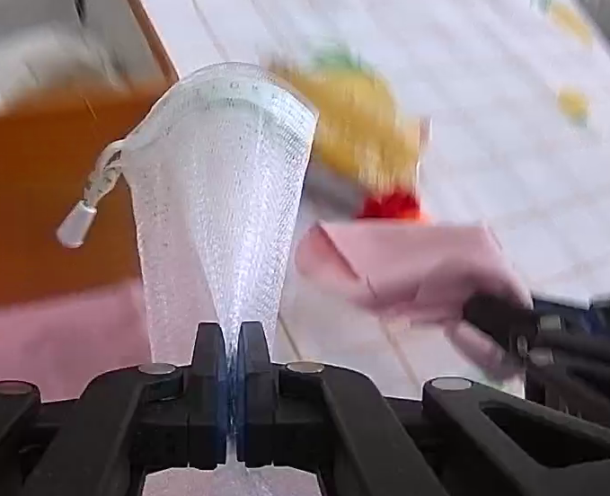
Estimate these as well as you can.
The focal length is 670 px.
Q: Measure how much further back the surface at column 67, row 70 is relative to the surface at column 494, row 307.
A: around 51 mm
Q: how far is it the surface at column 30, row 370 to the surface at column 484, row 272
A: around 192 mm
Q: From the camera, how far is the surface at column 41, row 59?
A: around 272 mm
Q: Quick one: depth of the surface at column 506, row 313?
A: around 221 mm
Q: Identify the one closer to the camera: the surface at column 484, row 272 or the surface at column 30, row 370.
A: the surface at column 484, row 272
